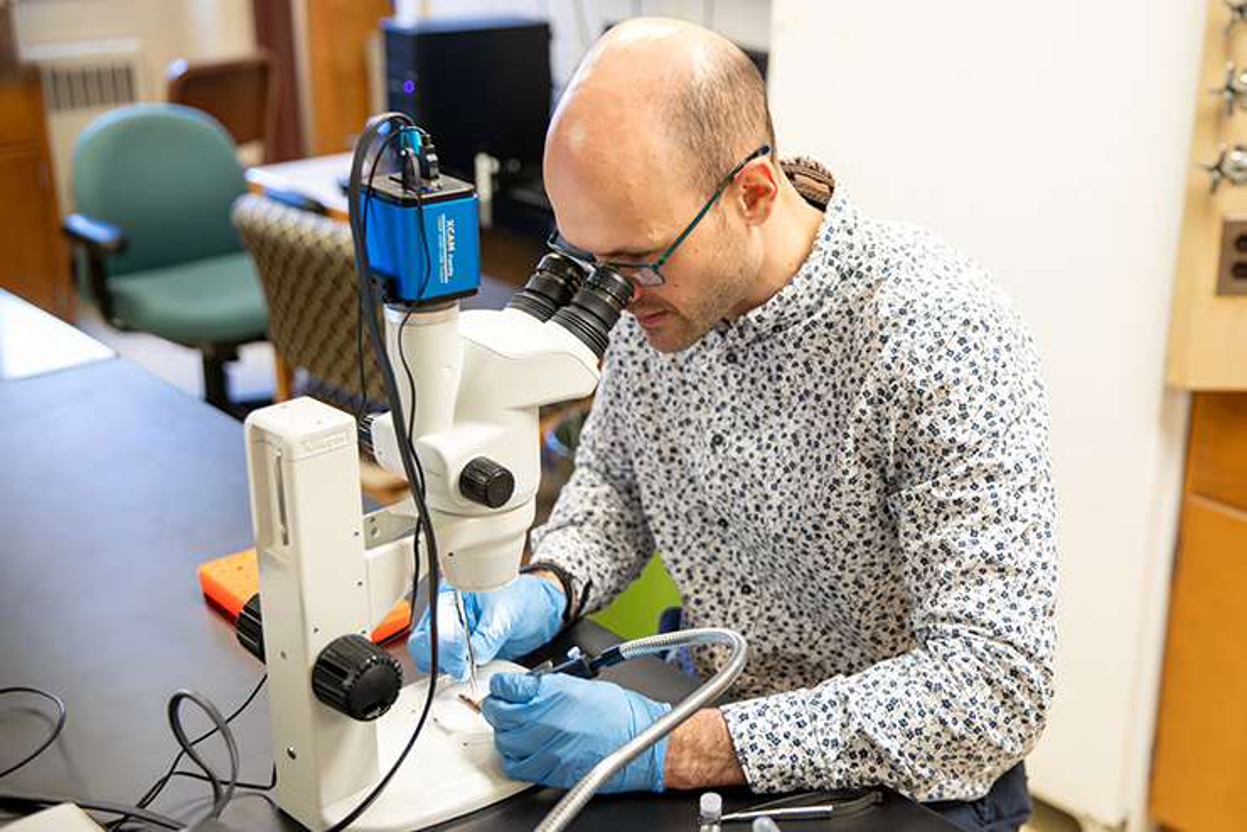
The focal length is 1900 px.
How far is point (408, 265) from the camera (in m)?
1.175
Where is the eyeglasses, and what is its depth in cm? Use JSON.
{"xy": [652, 268], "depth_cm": 141.7}
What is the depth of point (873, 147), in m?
2.072
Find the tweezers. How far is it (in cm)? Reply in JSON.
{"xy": [808, 810], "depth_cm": 128.6}
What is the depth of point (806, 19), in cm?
207.5
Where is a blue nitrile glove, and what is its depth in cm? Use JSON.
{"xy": [572, 730], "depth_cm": 129.8}
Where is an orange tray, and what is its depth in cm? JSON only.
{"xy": [245, 583], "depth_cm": 152.1}
